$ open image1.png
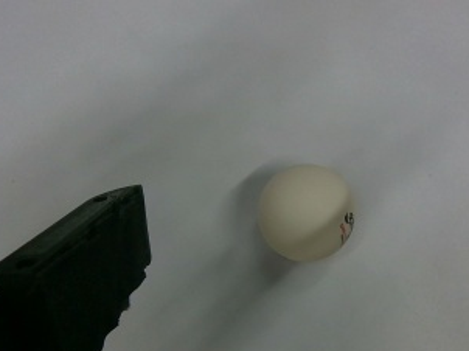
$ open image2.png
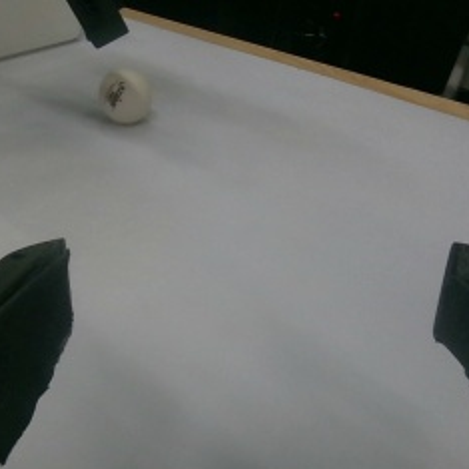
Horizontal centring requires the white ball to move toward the right.
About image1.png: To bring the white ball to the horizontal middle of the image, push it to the left.
